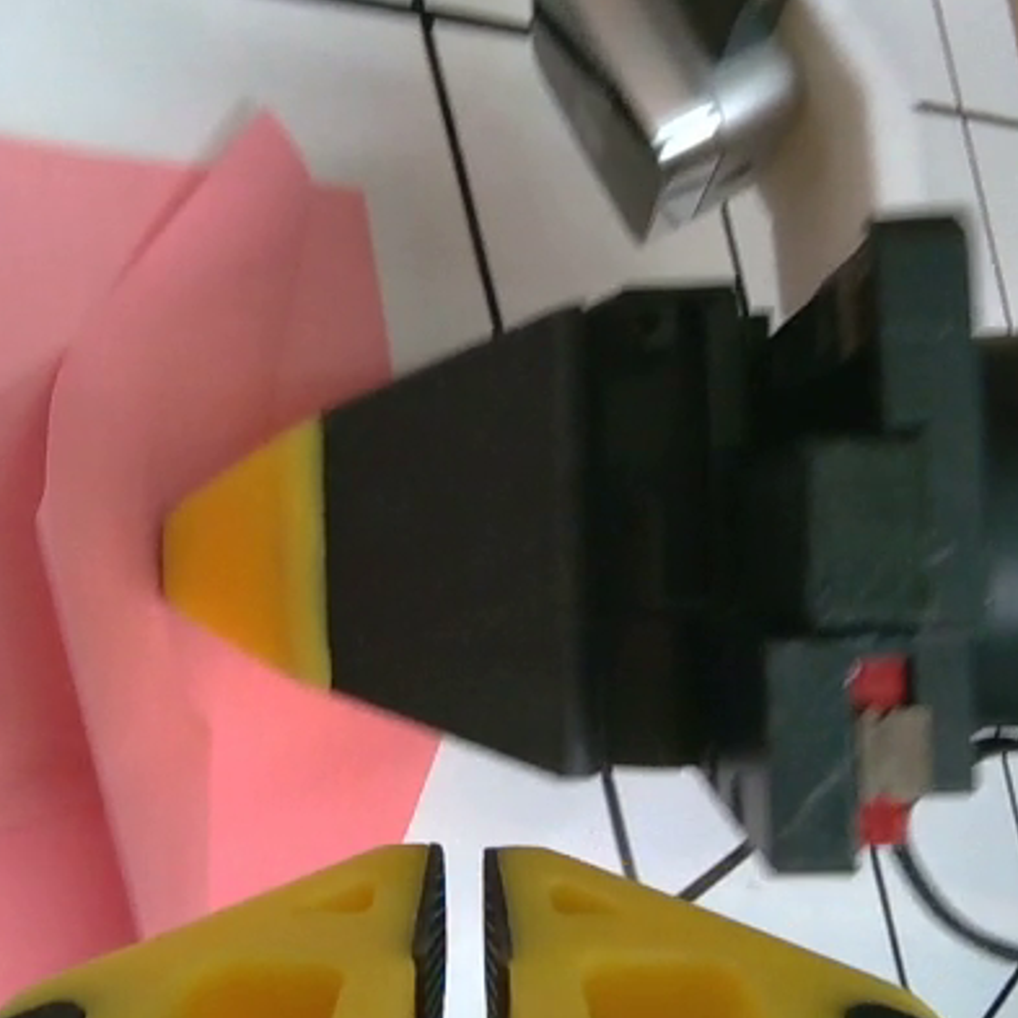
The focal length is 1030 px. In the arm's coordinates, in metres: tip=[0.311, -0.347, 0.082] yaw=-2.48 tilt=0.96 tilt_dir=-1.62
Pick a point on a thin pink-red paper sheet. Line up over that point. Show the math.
Thin pink-red paper sheet: at (73, 332)
Going straight down, the gripper lands at: (111, 835)
Error right in the picture ≈ -0.012 m
Error up in the picture ≈ 0.073 m
Picture right, in the arm's axes = (cos(yaw), sin(yaw)) = (cos(-2.48), sin(-2.48)) = (-0.789, -0.614)
Picture up, in the arm's axes = (-sin(yaw), cos(yaw)) = (0.614, -0.789)
Move = error right · picture right + error up · picture up = -0.012 · (-0.789, -0.614) + 0.073 · (0.614, -0.789) = (0.054, -0.050) m
Goal = tip + move = (0.311, -0.347) + (0.054, -0.050) = (0.365, -0.397) m
Distance to move = √(0.054² + (-0.050)²) = 0.074 m
Lined up before moving (within 0.02 m)? 0.074 ≥ 0.02, so no
